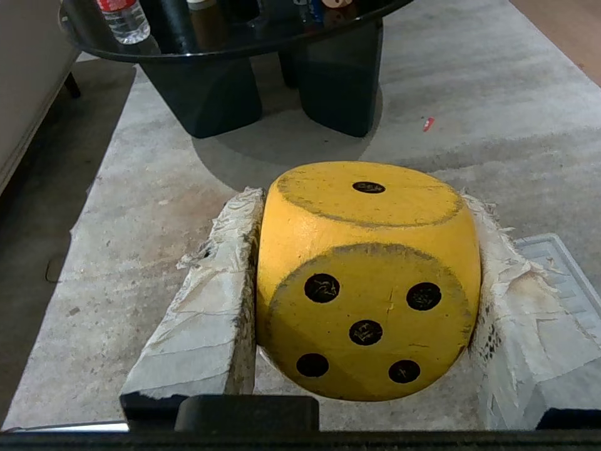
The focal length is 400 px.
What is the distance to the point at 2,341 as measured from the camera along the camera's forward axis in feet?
3.001

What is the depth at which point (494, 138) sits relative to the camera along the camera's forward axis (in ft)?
3.498

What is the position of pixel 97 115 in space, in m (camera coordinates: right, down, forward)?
(-0.731, -0.396, 1.485)

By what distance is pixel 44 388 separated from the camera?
2.700 ft

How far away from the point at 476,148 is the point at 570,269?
408mm

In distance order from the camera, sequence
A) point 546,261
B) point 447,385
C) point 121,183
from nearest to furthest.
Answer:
point 447,385 < point 546,261 < point 121,183

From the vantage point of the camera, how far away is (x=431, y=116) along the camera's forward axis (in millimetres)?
1169

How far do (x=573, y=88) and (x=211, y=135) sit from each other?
3.633 ft

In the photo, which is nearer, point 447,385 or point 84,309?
point 447,385

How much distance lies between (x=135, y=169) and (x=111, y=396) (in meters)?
0.689

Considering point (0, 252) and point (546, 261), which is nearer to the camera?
point (546, 261)

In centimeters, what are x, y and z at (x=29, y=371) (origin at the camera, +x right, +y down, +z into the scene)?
(-55.9, 30.1, 85.4)

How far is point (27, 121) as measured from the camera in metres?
1.162

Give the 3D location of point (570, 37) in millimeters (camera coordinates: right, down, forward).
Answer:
(929, -649, 1329)

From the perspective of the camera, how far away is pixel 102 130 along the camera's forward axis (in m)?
1.411

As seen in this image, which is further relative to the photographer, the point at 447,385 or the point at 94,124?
the point at 94,124

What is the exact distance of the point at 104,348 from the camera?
0.857m

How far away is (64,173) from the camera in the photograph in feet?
4.213

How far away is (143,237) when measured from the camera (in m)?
1.047

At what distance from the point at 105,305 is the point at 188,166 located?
46.3 centimetres

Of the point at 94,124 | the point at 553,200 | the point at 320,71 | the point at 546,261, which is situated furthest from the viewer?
the point at 94,124

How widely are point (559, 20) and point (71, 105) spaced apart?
1838 mm

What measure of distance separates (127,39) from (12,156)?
56.8 centimetres
